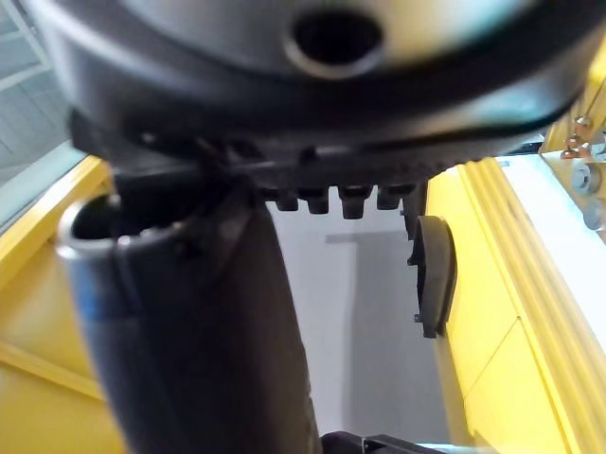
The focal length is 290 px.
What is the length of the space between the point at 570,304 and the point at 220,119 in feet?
0.870

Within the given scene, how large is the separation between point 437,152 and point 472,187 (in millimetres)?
279

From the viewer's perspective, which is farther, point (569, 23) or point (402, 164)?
point (402, 164)

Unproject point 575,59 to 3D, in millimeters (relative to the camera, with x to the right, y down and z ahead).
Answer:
(45, -29, 46)

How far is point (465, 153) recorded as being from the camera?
0.221 ft

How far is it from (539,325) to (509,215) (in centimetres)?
10.7

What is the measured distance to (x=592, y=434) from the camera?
0.521 feet

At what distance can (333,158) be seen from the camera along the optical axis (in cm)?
6.7

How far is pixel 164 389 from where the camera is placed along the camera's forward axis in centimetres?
5.3

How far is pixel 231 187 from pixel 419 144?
0.041 meters

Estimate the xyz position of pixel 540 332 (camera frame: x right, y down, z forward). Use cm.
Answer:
(16.2, 7.0, 20.0)

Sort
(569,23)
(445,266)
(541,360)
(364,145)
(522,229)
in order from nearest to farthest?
(569,23), (364,145), (541,360), (522,229), (445,266)

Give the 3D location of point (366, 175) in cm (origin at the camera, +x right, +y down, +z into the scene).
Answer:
(1.5, -1.5, 7.5)

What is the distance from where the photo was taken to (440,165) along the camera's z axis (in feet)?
0.238

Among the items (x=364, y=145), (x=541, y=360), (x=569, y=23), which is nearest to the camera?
(x=569, y=23)

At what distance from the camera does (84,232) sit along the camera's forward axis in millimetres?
51

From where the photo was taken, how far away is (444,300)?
17.93 inches

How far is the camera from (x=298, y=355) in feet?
0.308

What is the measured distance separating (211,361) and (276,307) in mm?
18

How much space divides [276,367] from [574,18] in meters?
0.083

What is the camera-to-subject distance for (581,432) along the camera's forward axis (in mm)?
161

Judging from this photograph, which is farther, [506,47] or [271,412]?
[271,412]
